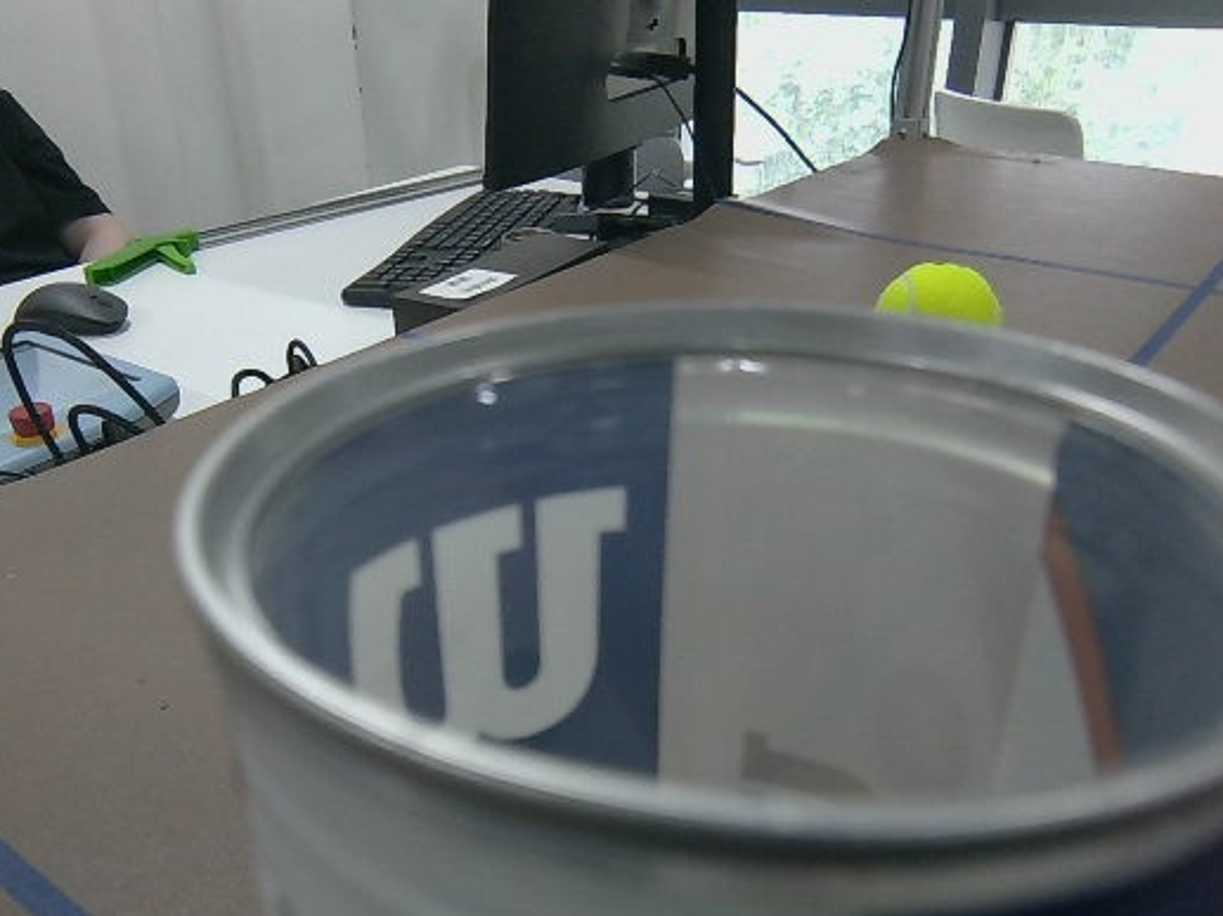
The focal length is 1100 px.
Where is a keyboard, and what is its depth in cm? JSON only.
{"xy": [464, 233], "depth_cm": 126.9}
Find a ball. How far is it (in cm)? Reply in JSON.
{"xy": [954, 292], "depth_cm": 59.5}
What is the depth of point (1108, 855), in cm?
11.3
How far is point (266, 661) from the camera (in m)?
0.122
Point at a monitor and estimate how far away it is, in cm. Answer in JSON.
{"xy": [602, 57], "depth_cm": 101.4}
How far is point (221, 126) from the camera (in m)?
2.388
